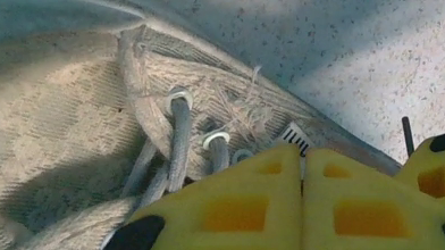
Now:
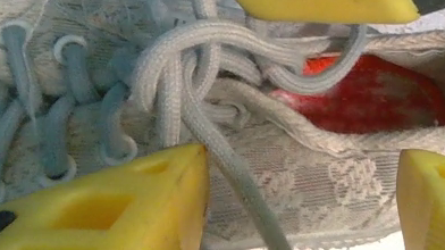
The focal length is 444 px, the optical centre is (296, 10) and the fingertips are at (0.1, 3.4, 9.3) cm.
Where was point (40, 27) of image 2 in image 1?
[199, 105]
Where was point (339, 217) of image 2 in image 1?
out of view
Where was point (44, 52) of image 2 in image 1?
[196, 135]
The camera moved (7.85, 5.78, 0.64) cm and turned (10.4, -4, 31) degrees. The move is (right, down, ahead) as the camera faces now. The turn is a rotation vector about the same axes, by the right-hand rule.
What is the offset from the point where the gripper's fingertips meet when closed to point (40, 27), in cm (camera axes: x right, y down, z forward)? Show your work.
Match in image 1: (199, 105)
Lens distortion: small
With the camera's turn undone = (199, 105) rotated by (-10.4, 4, -31) degrees = (313, 220)
Parallax in x = 313 − 40 = 273 px
Pixels from centre = 313 − 296 = 17 px
Depth = (focal length × move right − pixels from centre × move ahead) / parallax = (444 × 7.85 − 17 × 0.64) / 273 = (3485.4 − 10.88) / 273 = 3474.52 / 273 = 12.7 cm
Right of the camera = (x − centre x) × depth / focal length = (40 − 296) × 12.7 / 444 = -7.3 cm
Down from the camera = (y − centre y) × depth / focal length = (27 − 10) × 12.7 / 444 = 0.5 cm
Offset = (right, down, depth) − fingertips = (-7.3, 0.5, 12.7) − (0.1, 3.4, 9.3) = (-7.4, -2.9, 3.4) cm
Between the fingers? no
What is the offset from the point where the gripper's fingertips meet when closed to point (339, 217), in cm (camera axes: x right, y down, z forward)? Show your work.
Match in image 1: out of view, so can't triangulate
Depth by eye ≈ 12.8 cm
Right of the camera = (x − centre x) × depth / focal length = (339 − 296) × 12.8 / 444 = 1.2 cm
Down from the camera = (y − centre y) × depth / focal length = (217 − 10) × 12.8 / 444 = 6.0 cm
Offset = (right, down, depth) − fingertips = (1.2, 6.0, 12.8) − (0.1, 3.4, 9.3) = (1.1, 2.6, 3.5) cm
Between the fingers? no
